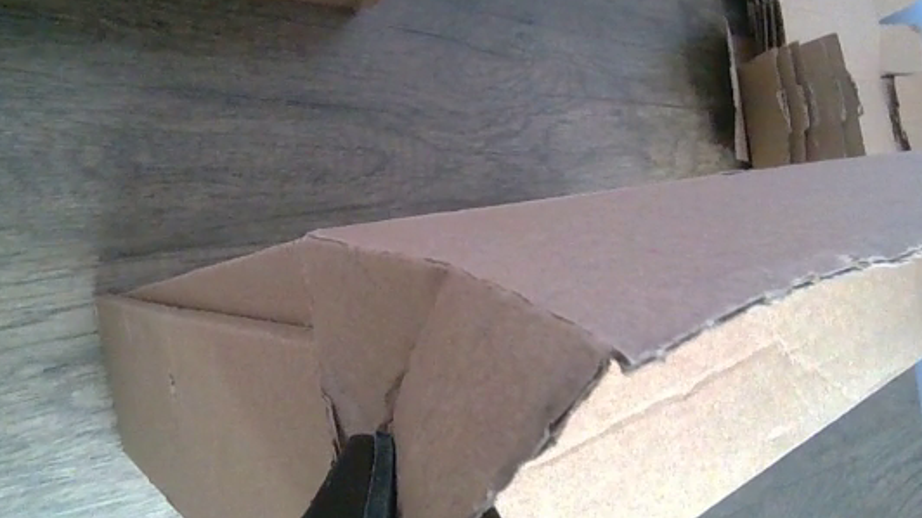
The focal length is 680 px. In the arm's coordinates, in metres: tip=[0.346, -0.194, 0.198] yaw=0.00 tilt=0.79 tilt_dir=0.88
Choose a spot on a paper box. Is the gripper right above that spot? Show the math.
Paper box: at (655, 340)
Going straight down, the gripper lands at: (302, 441)
Error right in the image ≈ -0.002 m
Error up in the image ≈ 0.019 m
Image right, in the arm's axes = (cos(yaw), sin(yaw)) = (cos(0.00), sin(0.00)) = (1.000, 0.000)
Image up, in the arm's axes = (-sin(yaw), cos(yaw)) = (0.000, 1.000)
Move = error right · image right + error up · image up = -0.002 · (1.000, 0.000) + 0.019 · (0.000, 1.000) = (-0.002, 0.019) m
Target = tip + move = (0.346, -0.194) + (-0.002, 0.019) = (0.344, -0.175) m
Length of the move = √((-0.002)² + 0.019²) = 0.019 m
Lined up (within 0.02 m)? 0.019 < 0.02, so yes
